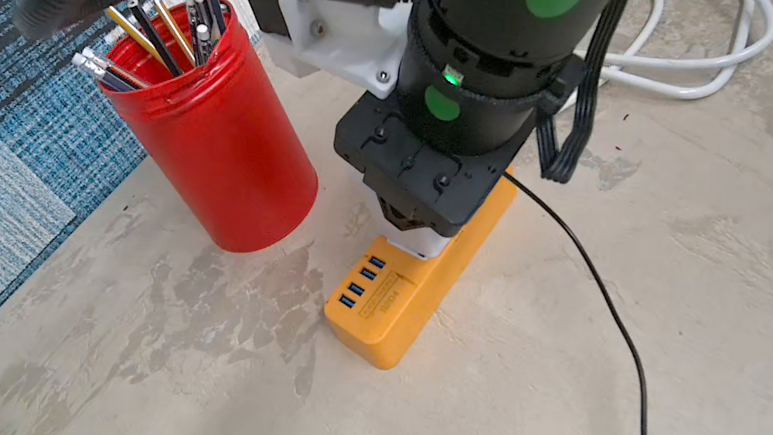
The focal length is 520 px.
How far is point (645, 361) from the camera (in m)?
0.273
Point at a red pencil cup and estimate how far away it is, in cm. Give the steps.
Position in the image: (212, 125)
Endpoints: (156, 161), (278, 100)
Size in pixels = √((278 - 156)² + (161 - 100)²) = 136 px
Real size ≈ 9.4 cm
Distance from the camera = focal length × real size / size in pixels = 520 × 9.4 / 136 = 35.9 cm
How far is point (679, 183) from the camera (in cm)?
33.3
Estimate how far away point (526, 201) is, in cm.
36.4
